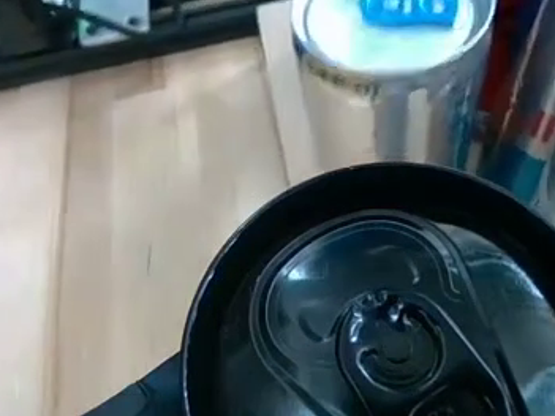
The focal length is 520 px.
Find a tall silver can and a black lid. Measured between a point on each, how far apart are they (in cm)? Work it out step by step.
Tall silver can: at (389, 34), depth ≈ 12.6 cm
Black lid: at (403, 359), depth ≈ 7.4 cm
Offset in the image plane ≈ 7.0 cm
Depth offset = 12.6 - 7.4 = 5.2 cm
Total distance = sqrt(offset in the image plane^2 + depth offset^2) = sqrt(7.0^2 + 5.2^2) = 8.7 cm
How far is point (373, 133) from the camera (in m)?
0.137
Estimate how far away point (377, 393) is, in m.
0.073
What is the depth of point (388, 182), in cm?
8.2
